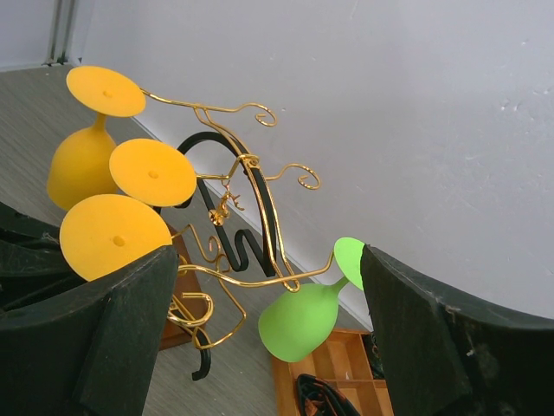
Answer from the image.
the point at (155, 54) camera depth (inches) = 26
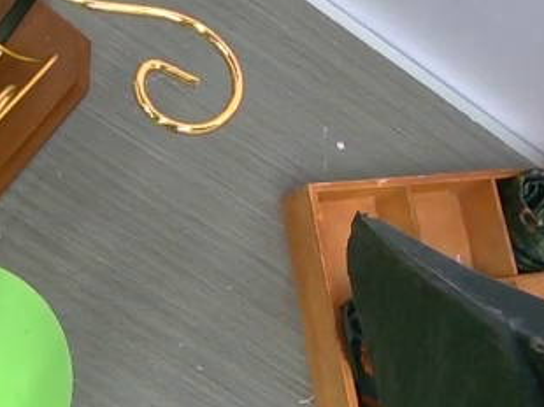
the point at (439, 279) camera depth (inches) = 4
